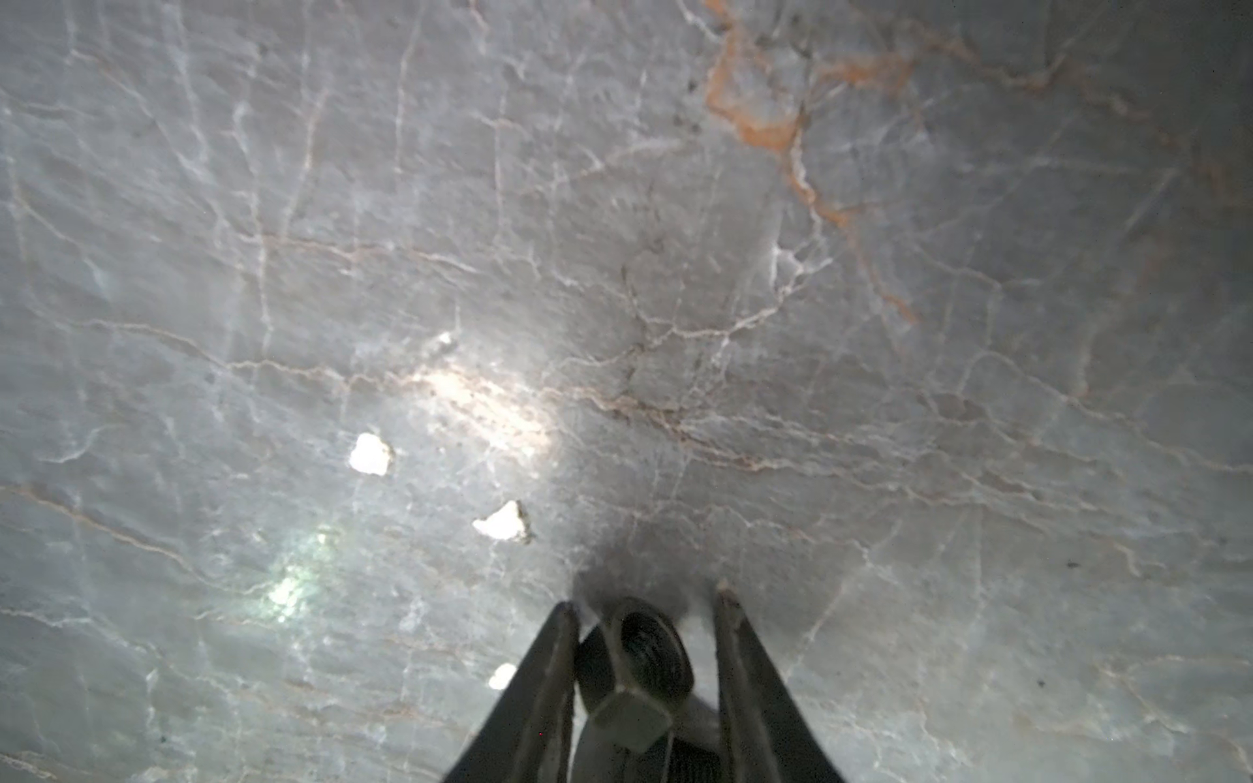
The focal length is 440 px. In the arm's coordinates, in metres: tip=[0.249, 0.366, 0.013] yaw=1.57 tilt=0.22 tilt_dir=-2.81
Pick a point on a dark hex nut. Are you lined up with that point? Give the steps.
Dark hex nut: pixel (633, 667)
Going straight down, the gripper lands at: (657, 636)
Error right in the picture ≈ -0.004 m
Error up in the picture ≈ 0.002 m
Picture right, in the arm's axes = (cos(yaw), sin(yaw)) = (cos(1.57), sin(1.57)) = (0.001, 1.000)
Picture up, in the arm's axes = (-sin(yaw), cos(yaw)) = (-1.000, 0.001)
Move = error right × picture right + error up × picture up = -0.004 × (0.001, 1.000) + 0.002 × (-1.000, 0.001) = (-0.002, -0.004) m
Target = tip + move = (0.249, 0.366) + (-0.002, -0.004) = (0.247, 0.362) m
Length of the move = √((-0.002)² + (-0.004)²) = 0.004 m
Lined up (within 0.02 m)? 0.004 < 0.02, so yes
